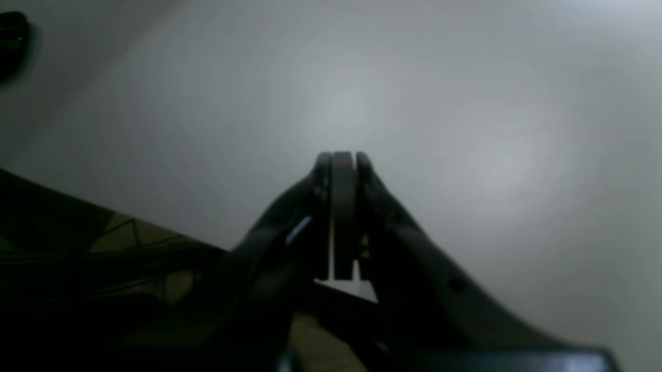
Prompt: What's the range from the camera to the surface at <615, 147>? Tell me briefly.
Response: From the lens, the surface at <615, 147> is about 0.175 m away.

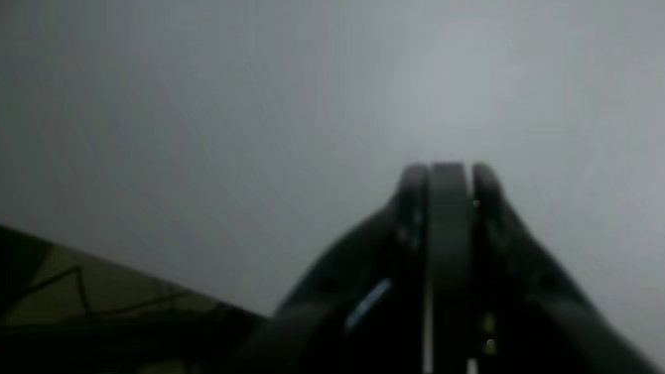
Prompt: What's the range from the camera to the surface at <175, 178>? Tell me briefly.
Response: From the lens, the surface at <175, 178> is about 0.223 m away.

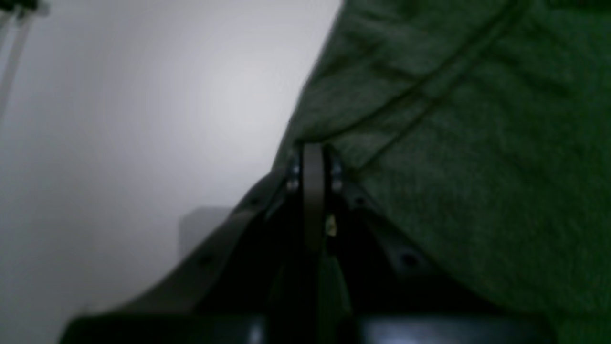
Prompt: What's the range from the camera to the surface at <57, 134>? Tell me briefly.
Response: From the lens, the surface at <57, 134> is about 0.144 m away.

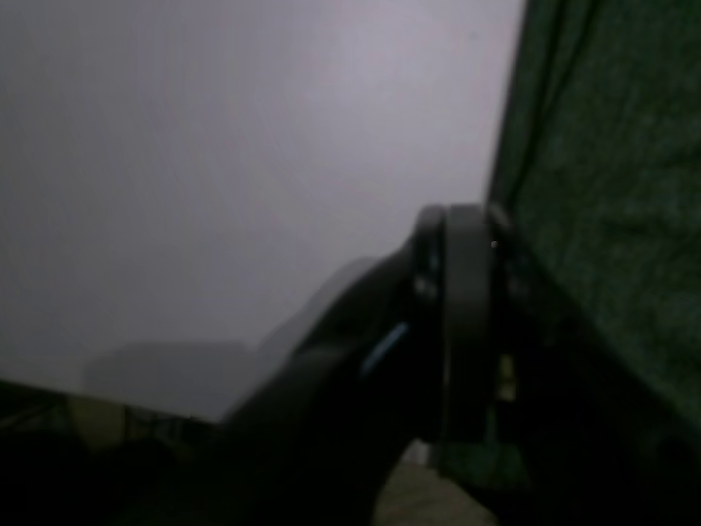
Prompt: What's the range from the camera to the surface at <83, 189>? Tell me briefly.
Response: From the lens, the surface at <83, 189> is about 0.174 m away.

